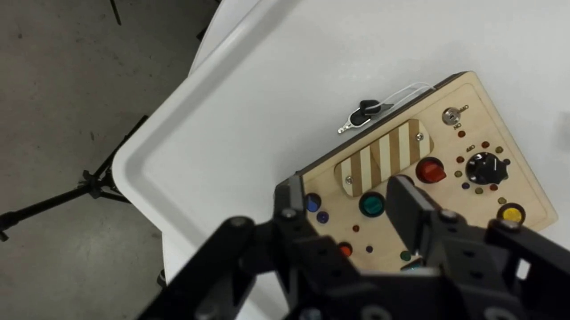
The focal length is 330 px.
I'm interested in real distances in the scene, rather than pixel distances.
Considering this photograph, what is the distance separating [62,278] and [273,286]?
48.72 inches

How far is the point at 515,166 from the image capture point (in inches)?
10.57

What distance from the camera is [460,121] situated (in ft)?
0.877

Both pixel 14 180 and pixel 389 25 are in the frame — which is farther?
pixel 14 180

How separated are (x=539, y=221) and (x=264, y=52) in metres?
0.278

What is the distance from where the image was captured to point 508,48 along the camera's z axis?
282 millimetres

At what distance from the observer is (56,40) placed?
3.466 feet

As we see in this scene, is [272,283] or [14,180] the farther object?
[14,180]

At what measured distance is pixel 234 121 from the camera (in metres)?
0.312

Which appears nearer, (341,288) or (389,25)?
(341,288)

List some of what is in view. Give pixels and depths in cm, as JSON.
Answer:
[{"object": "striped wooden plate", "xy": [383, 158], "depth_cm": 27.0}, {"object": "green knob", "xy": [372, 206], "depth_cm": 27.6}]

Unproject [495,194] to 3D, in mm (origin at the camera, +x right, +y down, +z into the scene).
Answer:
(175, 29, 272)

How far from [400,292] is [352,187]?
0.188 m

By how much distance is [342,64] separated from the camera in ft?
0.971

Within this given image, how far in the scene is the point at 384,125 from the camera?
0.272 metres

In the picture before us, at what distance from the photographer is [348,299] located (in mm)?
77

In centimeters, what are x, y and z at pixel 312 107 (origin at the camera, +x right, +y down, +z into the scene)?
(2.5, -4.9, 30.4)
